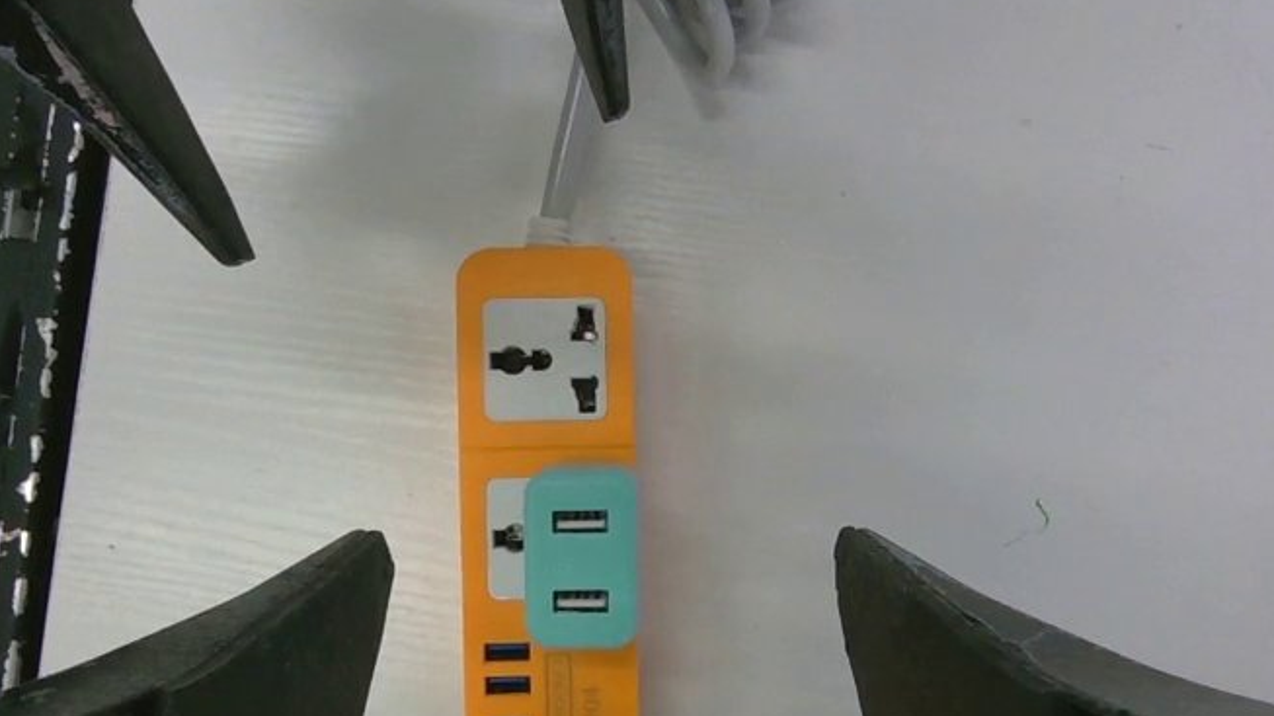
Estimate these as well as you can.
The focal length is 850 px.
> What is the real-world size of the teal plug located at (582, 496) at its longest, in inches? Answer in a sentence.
Measured end to end, the teal plug located at (582, 496) is approximately 1.6 inches.
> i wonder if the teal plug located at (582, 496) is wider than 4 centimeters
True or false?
False.
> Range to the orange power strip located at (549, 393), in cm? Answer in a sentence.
The camera is separated from the orange power strip located at (549, 393) by 23.4 centimeters.
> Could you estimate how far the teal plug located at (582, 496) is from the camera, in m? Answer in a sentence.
The distance between the lens and the teal plug located at (582, 496) is 0.189 meters.
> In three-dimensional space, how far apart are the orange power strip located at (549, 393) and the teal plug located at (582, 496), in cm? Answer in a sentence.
Between the orange power strip located at (549, 393) and the teal plug located at (582, 496), the distance is 5.3 centimeters.
